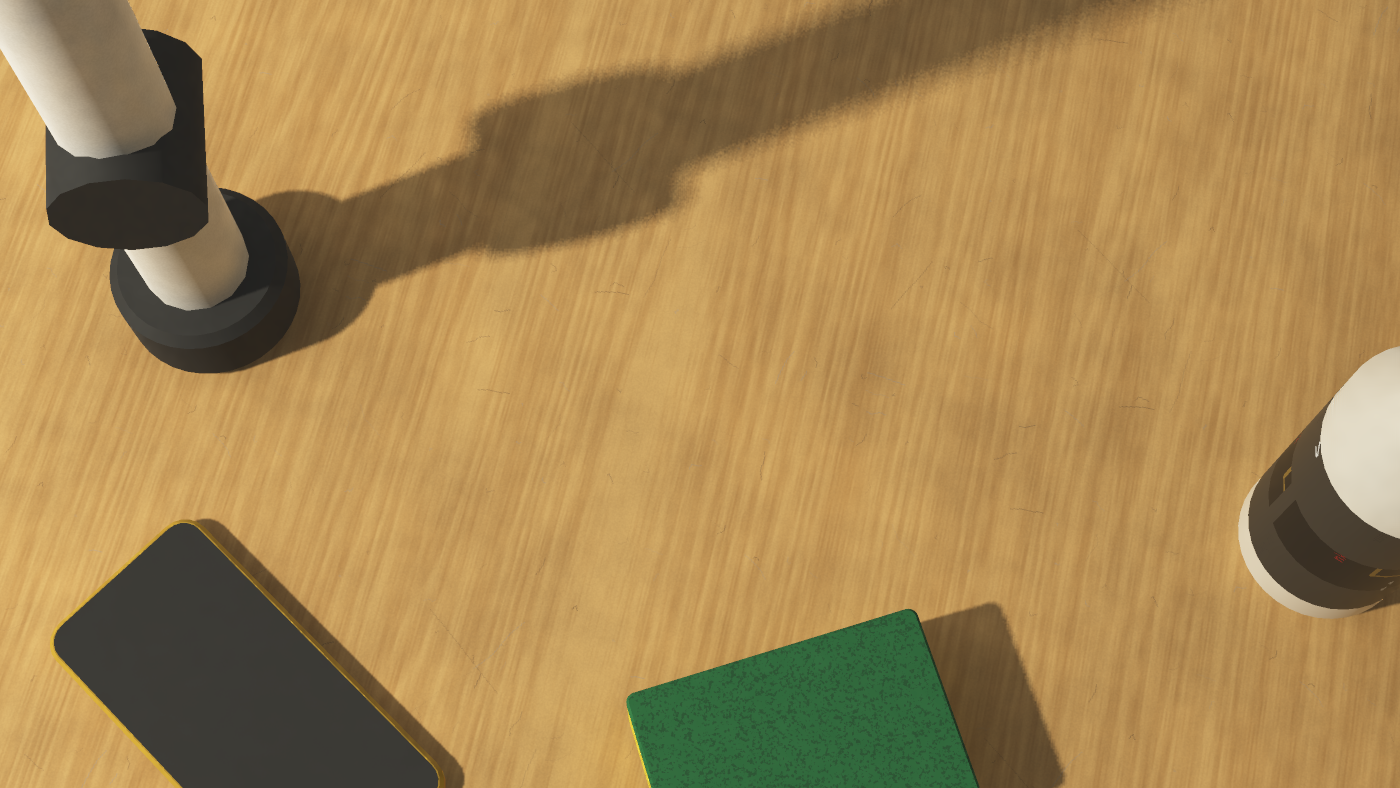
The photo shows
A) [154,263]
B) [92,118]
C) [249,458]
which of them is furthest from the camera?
[249,458]

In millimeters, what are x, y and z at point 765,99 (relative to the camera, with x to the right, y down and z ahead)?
(28, -127, 838)

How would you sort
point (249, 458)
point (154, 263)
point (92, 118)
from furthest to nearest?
point (249, 458)
point (154, 263)
point (92, 118)

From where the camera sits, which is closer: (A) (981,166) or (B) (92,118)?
(B) (92,118)

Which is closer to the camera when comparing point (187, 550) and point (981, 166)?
point (187, 550)

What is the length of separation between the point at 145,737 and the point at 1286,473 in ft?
1.425

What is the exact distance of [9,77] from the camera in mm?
840

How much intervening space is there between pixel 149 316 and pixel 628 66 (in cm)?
23.0

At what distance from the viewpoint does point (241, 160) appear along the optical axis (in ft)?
2.712

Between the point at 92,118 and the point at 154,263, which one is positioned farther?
the point at 154,263

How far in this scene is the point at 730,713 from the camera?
713mm

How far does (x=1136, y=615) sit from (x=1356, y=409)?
0.477 feet

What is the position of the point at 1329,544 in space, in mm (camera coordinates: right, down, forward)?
(224, 54, 694)

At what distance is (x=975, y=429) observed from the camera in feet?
2.581

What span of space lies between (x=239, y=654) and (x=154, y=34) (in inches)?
9.28

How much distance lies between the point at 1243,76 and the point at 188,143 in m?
0.451

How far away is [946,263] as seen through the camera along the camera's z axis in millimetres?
812

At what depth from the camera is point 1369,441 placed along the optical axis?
64.3 centimetres

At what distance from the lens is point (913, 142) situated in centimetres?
83.2

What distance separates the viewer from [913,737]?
27.98 inches

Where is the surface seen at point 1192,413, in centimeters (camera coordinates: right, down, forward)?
(19.9, 0.8, 79.0)

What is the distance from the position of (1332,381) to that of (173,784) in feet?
1.586

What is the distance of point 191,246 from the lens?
718mm
